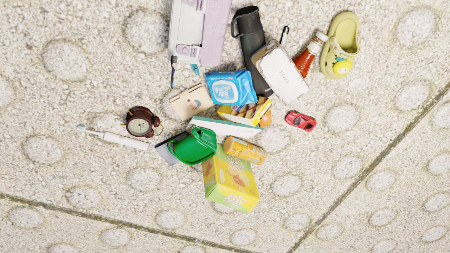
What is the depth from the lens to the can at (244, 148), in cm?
105.7
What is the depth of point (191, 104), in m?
0.945
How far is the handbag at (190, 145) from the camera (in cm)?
98.0
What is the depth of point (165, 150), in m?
1.047
